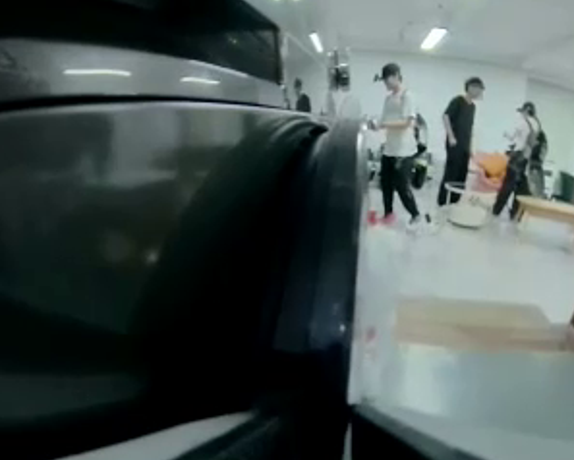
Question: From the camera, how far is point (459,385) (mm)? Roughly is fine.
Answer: Approx. 767 mm

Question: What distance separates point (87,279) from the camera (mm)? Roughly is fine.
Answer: Approx. 68 mm

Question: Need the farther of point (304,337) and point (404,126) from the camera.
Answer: Point (404,126)

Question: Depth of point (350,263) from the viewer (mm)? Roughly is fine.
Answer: Approx. 111 mm

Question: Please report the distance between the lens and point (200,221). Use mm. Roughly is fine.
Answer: Approx. 105 mm

